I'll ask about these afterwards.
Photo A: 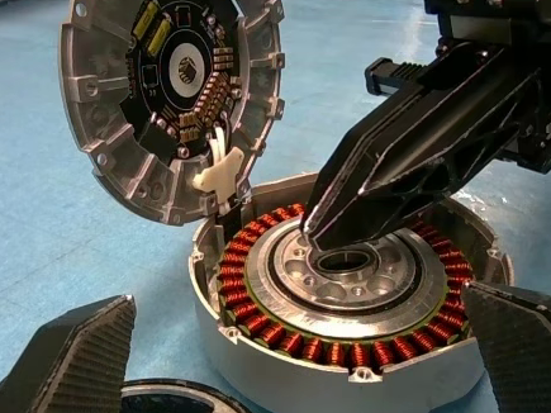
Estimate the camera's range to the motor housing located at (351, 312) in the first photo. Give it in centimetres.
About 13.7 cm
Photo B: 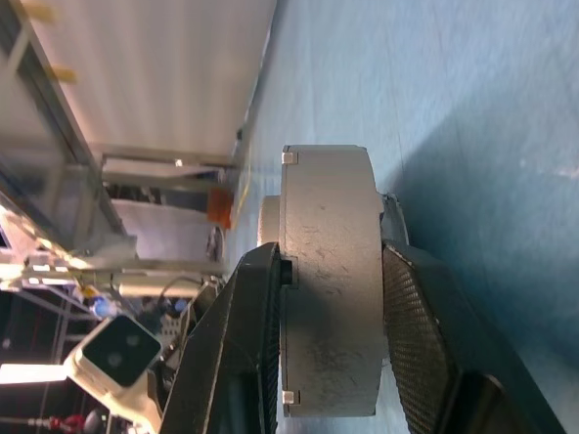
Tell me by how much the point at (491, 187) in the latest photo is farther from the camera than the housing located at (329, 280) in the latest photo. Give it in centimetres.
About 2.0 cm
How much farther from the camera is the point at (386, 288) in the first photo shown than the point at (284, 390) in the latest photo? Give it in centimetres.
4.4 cm
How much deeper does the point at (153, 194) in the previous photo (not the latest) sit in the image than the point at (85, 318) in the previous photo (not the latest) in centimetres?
About 5.9 cm
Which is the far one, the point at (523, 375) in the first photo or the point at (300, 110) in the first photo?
The point at (300, 110) in the first photo
